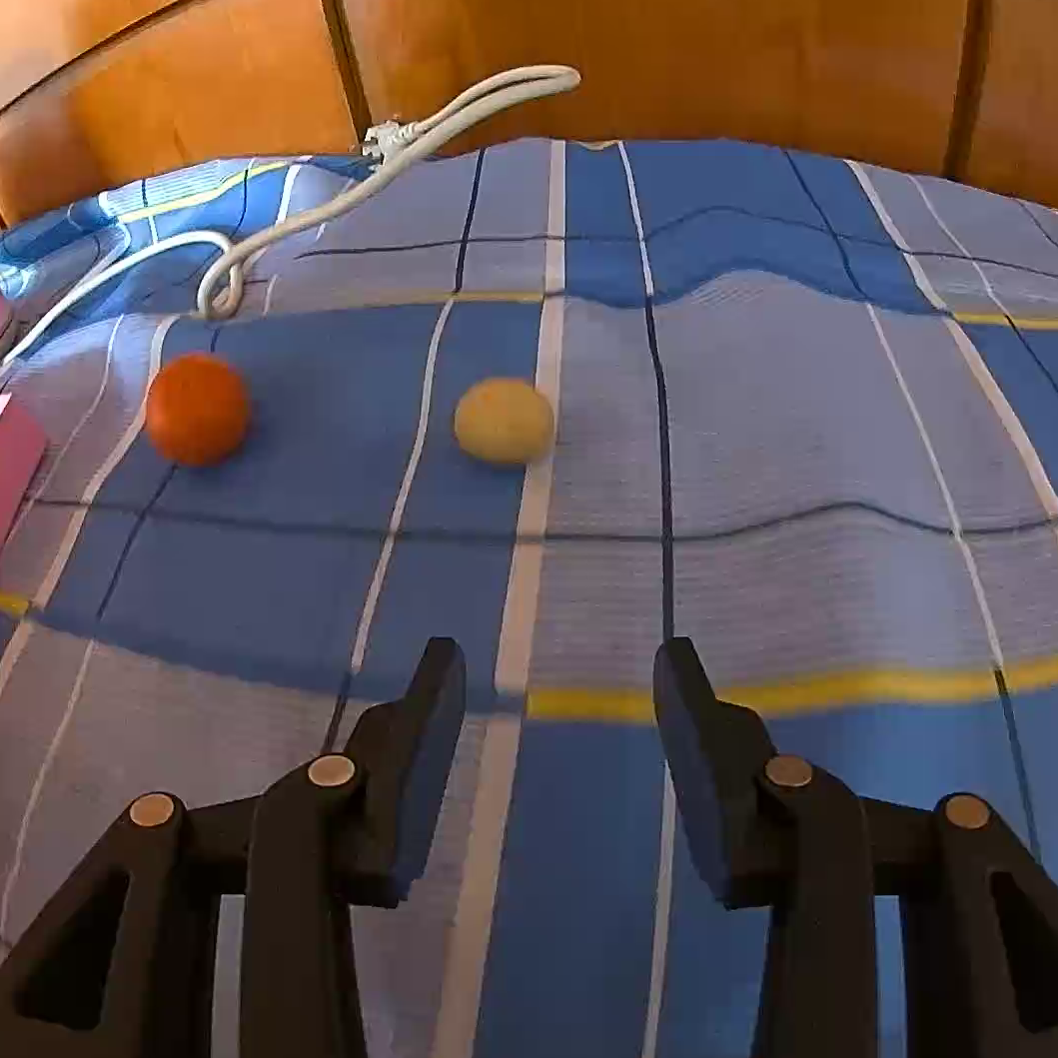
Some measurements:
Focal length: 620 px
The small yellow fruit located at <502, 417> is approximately 3.0 cm in width.
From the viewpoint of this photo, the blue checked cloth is 16.1 cm away.
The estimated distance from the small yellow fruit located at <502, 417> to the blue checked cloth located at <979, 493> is 15.1 cm.
